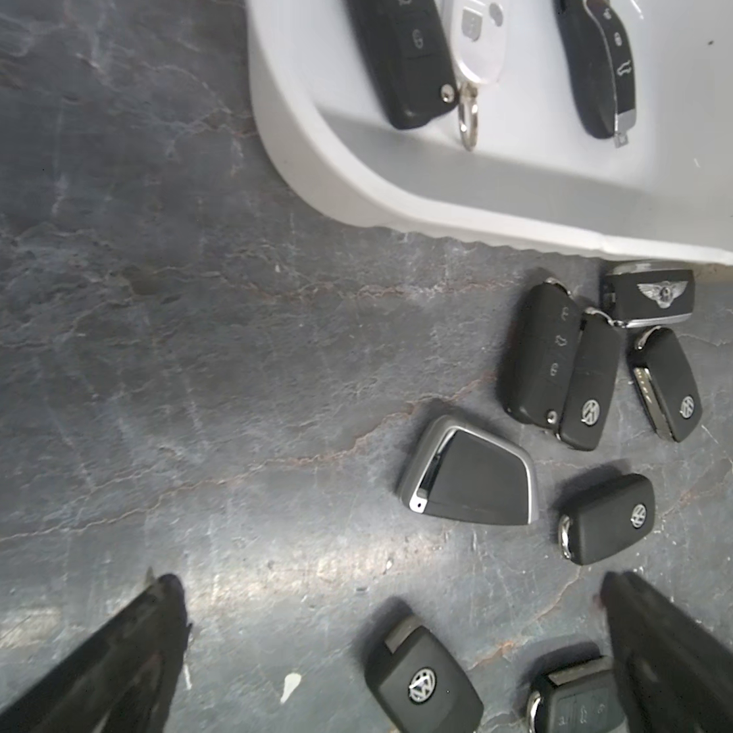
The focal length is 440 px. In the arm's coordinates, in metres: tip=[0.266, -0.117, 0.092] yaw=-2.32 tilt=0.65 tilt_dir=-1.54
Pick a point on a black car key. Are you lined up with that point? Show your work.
Black car key: at (392, 4)
Where the gripper would land if lowered straight down: (286, 476)
Gap right in the picture ≈ 0.035 m
Gap up in the picture ≈ 0.165 m
Picture right, in the arm's axes = (cos(yaw), sin(yaw)) = (cos(-2.32), sin(-2.32)) = (-0.681, -0.732)
Picture up, in the arm's axes = (-sin(yaw), cos(yaw)) = (0.732, -0.681)
Move = gap right * picture right + gap up * picture up = 0.035 * (-0.681, -0.732) + 0.165 * (0.732, -0.681) = (0.097, -0.138) m
Target = tip + move = (0.266, -0.117) + (0.097, -0.138) = (0.363, -0.255) m
Distance to move = sqrt(0.097^2 + (-0.138)^2) = 0.169 m
Lined up (within 0.02 m)? 0.169 >= 0.02, so no
